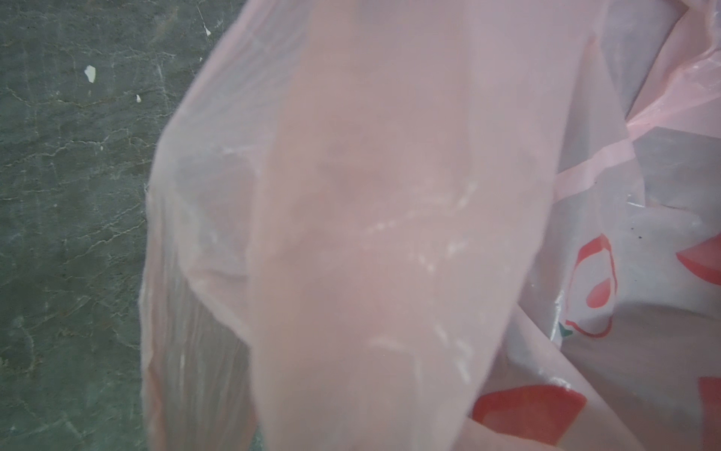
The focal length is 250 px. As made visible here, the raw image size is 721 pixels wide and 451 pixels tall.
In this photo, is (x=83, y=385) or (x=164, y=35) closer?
(x=83, y=385)

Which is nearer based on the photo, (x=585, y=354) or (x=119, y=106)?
(x=585, y=354)

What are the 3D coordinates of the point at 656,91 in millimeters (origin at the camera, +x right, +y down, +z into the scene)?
(161, -63, 137)

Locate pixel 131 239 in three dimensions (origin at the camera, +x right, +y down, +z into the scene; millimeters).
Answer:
(-121, 12, 133)

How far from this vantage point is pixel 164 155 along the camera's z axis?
13.7 centimetres

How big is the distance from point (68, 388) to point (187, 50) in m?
0.177

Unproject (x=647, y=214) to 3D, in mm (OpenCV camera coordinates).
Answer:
(148, 0, 130)

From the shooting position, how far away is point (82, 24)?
0.152m

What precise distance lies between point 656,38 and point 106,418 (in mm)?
343

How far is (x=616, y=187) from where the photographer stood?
0.133 metres

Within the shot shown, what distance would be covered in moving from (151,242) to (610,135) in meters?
0.253

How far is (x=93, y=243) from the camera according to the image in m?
0.134

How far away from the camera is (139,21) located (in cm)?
15.2

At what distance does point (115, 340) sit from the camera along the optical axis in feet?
0.415

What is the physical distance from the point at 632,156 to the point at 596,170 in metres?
0.021

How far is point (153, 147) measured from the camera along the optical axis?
5.52 inches

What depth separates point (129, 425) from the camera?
12.1cm

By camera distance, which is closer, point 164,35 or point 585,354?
point 585,354

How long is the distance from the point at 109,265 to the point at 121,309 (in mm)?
23

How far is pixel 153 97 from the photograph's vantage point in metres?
0.144

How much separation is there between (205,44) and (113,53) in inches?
2.17
